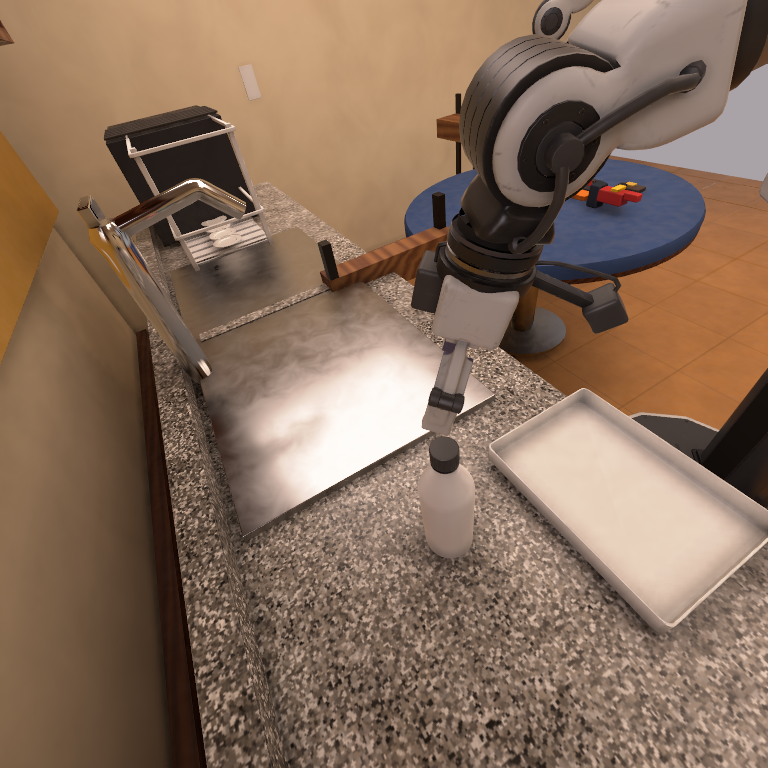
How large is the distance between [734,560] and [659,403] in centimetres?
151.6

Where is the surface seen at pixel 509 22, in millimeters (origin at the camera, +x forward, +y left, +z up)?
(2778, -934, 2690)

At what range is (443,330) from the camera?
0.276 metres

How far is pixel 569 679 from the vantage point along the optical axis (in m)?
0.416

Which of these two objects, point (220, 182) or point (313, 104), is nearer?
point (220, 182)

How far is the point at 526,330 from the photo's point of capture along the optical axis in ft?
7.046

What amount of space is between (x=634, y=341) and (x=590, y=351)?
249 mm

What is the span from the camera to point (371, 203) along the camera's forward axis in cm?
304.8

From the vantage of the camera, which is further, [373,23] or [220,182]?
[373,23]

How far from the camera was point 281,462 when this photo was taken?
0.667 m

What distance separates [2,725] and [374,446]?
33.92 inches

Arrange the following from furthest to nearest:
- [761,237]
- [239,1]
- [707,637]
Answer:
[761,237], [239,1], [707,637]

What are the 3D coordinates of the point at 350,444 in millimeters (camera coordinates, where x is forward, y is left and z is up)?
(673, 60, -109)

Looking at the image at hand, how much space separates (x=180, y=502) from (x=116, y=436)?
4.554ft

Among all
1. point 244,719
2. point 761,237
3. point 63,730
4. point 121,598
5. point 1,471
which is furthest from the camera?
point 761,237

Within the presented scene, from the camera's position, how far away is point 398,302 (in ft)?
3.303

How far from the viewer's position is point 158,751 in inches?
40.10

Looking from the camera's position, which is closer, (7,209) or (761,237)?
(7,209)

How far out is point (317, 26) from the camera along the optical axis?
225.5 centimetres

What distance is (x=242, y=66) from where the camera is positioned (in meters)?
2.188

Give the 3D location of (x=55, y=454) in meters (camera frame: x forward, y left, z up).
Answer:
(1.208, 1.063, -0.228)

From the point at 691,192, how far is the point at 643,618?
179.7 cm

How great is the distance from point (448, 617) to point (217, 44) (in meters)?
2.909
